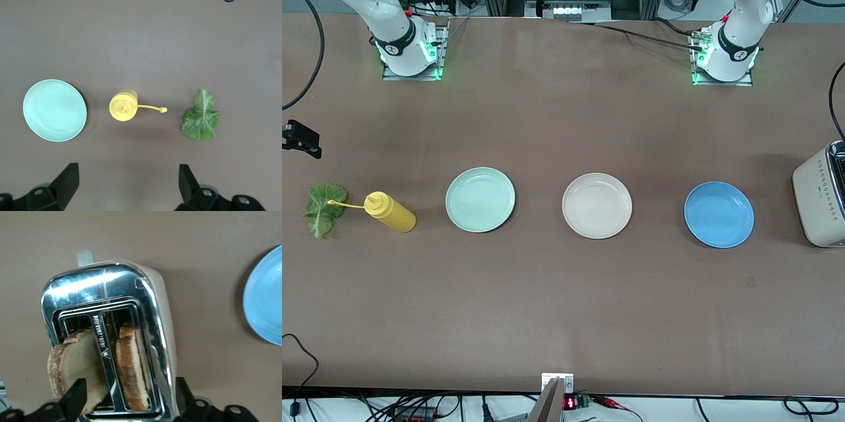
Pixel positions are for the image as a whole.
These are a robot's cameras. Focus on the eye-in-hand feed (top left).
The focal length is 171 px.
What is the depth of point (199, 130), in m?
0.541
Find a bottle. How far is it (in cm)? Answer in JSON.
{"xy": [124, 104], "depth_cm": 37.2}
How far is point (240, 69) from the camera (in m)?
0.519
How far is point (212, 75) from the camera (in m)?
0.524
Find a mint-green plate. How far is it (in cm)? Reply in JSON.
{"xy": [54, 109], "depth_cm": 54.4}
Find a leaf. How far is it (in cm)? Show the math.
Position in the image: (200, 116)
Edge pixels: (194, 139), (208, 91)
Size in the image = √((208 − 194)² + (139 − 91)²) = 50 px
True size ≈ 16.0 cm
Depth = focal length × true size ÷ size in the image = 171 × 16.0 ÷ 50 = 54.7 cm
